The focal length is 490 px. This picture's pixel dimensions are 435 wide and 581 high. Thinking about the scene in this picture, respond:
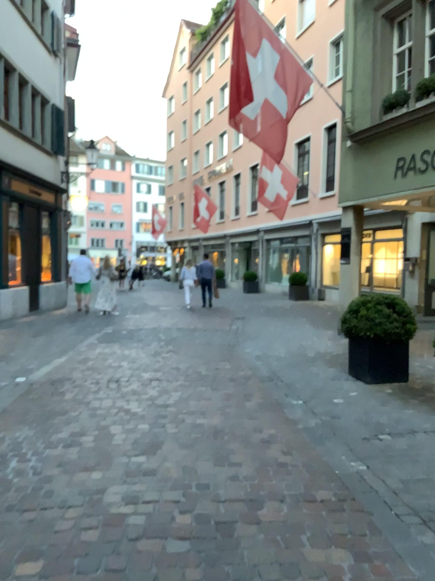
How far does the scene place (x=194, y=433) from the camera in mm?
3674

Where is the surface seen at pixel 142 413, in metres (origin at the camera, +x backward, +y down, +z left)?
(-4.12, 1.09, 0.63)

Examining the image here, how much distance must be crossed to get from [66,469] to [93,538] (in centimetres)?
82

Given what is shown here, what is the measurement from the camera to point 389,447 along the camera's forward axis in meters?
3.59

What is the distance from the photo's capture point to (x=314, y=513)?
2.59 metres

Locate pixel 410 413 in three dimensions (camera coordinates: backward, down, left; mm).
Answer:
(-4355, 1151, -1730)

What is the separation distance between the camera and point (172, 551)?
2186 mm

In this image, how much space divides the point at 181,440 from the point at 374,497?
1363 millimetres

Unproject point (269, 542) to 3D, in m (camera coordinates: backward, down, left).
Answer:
(-2.29, 1.21, -0.25)

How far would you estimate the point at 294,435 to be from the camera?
3.75 m

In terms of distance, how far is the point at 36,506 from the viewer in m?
2.55

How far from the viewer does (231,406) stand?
441cm

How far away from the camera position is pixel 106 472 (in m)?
2.97

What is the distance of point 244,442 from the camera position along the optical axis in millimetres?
3541
